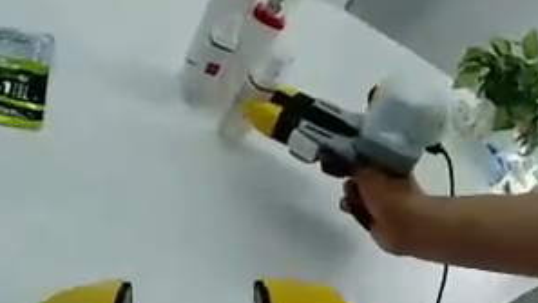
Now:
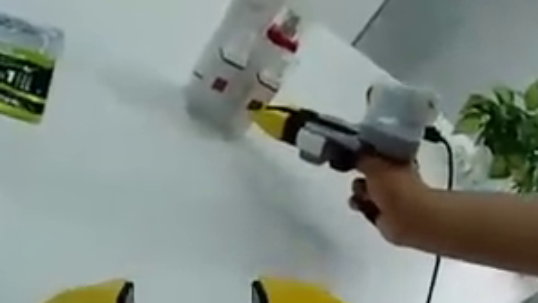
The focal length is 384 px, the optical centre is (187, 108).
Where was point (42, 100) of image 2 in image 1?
[40, 107]
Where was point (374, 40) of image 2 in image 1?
[367, 1]
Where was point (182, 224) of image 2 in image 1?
[188, 210]
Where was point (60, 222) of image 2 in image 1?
[71, 223]
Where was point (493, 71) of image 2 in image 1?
[488, 23]
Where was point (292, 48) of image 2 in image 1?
[279, 26]
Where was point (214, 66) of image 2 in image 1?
[205, 52]
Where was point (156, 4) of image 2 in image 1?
out of view
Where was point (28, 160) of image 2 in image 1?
[33, 167]
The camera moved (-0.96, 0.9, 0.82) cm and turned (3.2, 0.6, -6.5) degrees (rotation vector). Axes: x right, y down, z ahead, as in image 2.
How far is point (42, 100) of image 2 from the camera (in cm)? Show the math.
Match in image 1: (40, 107)
Lens distortion: too large to triangulate
Depth by eye ~ 33.5 cm
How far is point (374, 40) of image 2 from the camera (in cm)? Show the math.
Match in image 1: (367, 1)
Lens distortion: too large to triangulate
Depth by eye ~ 341.8 cm
